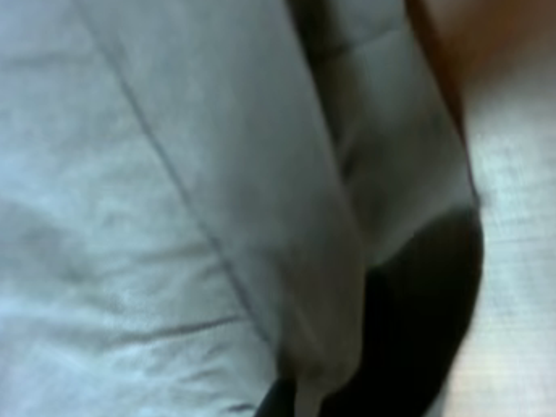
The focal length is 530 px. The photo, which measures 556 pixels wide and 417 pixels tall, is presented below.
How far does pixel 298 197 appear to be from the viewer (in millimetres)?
109

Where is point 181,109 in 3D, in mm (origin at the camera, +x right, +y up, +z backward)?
(-19, 20, -106)

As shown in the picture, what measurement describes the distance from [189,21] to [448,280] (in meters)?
0.075

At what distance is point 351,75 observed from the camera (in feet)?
0.298

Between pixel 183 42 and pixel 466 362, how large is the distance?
104 mm

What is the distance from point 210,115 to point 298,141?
0.018 m

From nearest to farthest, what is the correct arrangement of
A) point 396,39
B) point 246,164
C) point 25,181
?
point 396,39 → point 246,164 → point 25,181

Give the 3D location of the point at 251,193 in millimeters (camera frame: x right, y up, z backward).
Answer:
(-6, 3, -113)

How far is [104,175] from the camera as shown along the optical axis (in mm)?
125

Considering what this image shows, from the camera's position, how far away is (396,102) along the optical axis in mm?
92

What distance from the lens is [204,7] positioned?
92 mm

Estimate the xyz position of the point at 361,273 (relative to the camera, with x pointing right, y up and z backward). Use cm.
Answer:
(1.8, -1.4, -11.3)

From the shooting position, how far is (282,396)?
0.083 metres

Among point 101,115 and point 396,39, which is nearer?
point 396,39

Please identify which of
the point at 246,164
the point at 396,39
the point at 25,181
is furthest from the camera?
the point at 25,181

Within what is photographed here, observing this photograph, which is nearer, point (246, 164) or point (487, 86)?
point (487, 86)

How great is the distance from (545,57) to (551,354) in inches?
2.99

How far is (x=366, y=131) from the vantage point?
0.096m

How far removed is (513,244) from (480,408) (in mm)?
62

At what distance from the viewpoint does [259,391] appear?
14.6cm

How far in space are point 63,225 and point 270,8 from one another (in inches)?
3.38

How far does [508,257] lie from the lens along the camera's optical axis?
10.9 cm

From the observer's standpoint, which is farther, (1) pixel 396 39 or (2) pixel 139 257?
(2) pixel 139 257
